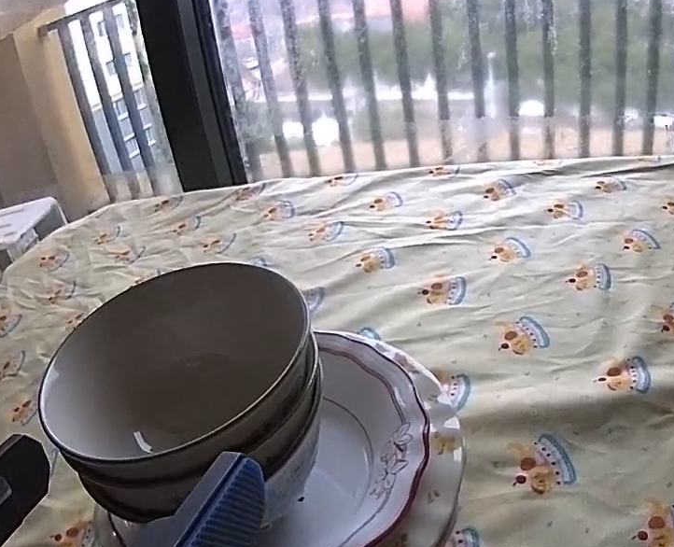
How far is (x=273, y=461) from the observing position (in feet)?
0.68

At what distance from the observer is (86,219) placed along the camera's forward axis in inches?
29.28

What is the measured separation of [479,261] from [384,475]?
0.26 m

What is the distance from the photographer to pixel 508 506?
0.905ft

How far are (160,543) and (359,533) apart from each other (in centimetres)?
16.1

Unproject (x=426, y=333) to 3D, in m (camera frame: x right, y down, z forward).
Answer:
(0.063, 0.043, 0.408)

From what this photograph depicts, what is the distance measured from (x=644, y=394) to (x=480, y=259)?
7.95 inches

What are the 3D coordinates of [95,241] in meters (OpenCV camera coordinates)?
(-0.305, -0.042, 0.676)

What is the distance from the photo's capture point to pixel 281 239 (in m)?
0.57

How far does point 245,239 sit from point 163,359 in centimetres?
32.5

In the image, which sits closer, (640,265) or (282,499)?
(282,499)

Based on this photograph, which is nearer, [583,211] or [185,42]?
[583,211]

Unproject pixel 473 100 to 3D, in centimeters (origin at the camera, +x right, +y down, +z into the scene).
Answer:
(18.8, -25.1, 78.6)

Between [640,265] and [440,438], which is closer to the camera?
[440,438]

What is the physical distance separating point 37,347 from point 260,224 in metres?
0.27

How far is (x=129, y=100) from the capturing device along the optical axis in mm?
2451

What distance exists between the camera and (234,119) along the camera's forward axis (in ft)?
2.90

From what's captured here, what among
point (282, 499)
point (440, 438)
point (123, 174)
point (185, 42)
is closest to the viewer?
point (282, 499)

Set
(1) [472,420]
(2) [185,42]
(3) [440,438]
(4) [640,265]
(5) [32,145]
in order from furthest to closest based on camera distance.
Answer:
(5) [32,145]
(2) [185,42]
(4) [640,265]
(1) [472,420]
(3) [440,438]

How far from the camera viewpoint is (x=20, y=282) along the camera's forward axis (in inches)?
23.90

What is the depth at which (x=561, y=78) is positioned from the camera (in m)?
0.73

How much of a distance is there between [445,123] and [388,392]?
23.71 inches

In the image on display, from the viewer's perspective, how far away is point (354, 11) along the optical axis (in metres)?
0.76
